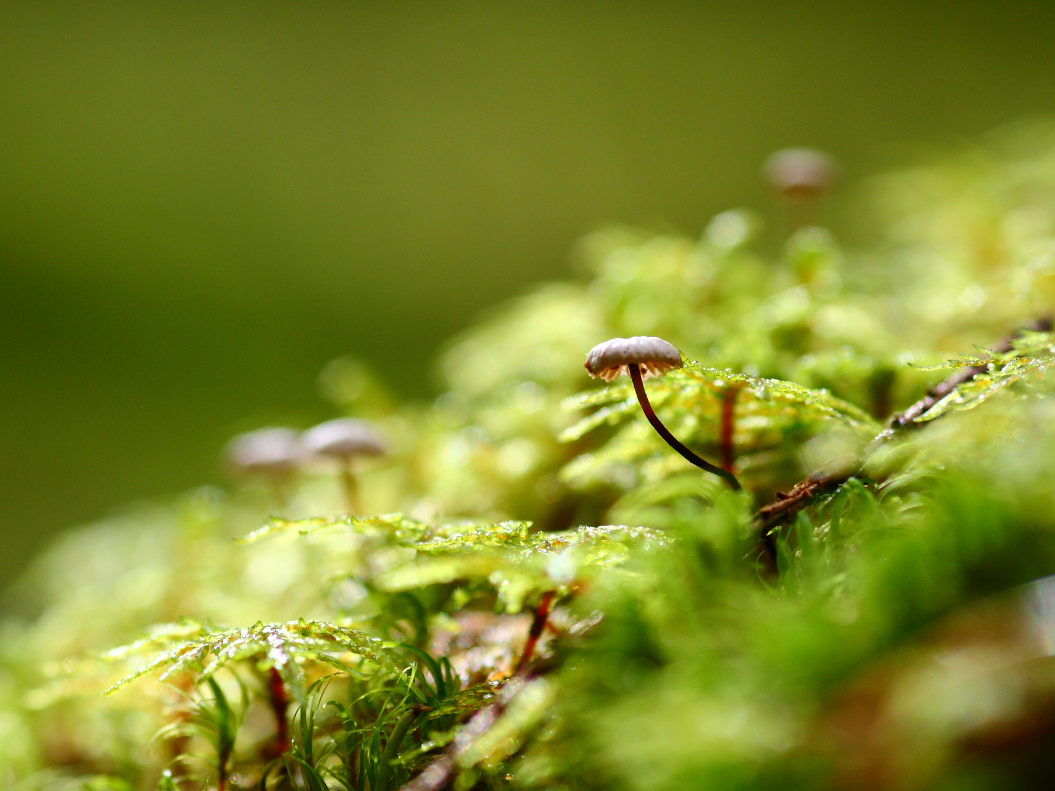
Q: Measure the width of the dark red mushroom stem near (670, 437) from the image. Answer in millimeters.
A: Width-wise, the dark red mushroom stem near (670, 437) comes in at 1 millimetre.
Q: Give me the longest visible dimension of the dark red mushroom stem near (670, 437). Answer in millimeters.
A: A ruler laid along the dark red mushroom stem near (670, 437) would read about 17 millimetres.
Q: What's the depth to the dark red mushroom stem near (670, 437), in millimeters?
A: Measured from the camera, the dark red mushroom stem near (670, 437) is 100 millimetres away.
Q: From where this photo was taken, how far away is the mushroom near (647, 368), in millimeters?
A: Looking through the camera, the mushroom near (647, 368) is about 104 millimetres away.
